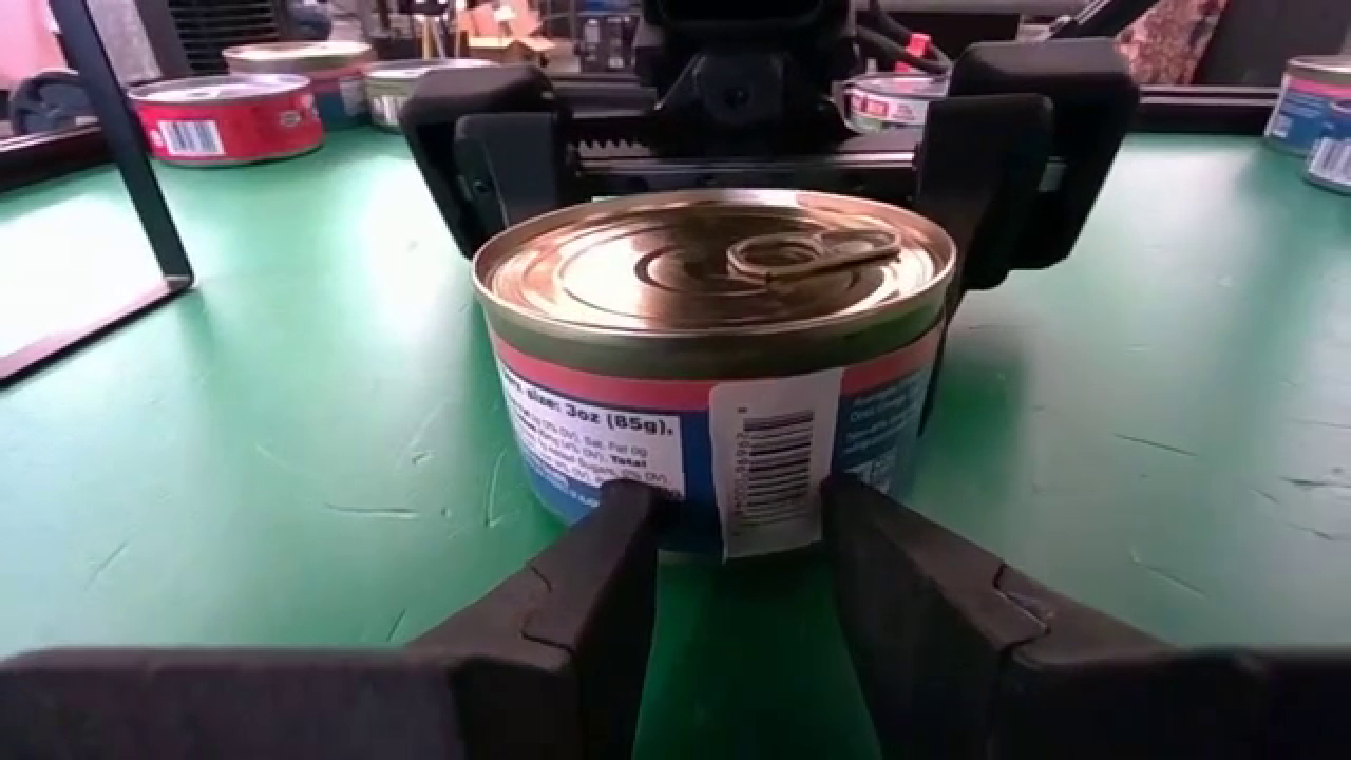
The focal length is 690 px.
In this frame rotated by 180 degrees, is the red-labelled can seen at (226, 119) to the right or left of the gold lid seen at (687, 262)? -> Right.
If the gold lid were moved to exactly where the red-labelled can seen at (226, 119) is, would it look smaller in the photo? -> Yes.
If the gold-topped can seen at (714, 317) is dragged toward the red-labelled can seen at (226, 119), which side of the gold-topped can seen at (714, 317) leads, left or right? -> Left.
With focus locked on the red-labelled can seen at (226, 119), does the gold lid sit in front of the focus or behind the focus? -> In front of the focus.
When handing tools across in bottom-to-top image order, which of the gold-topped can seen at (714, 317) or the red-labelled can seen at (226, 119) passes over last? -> The red-labelled can.
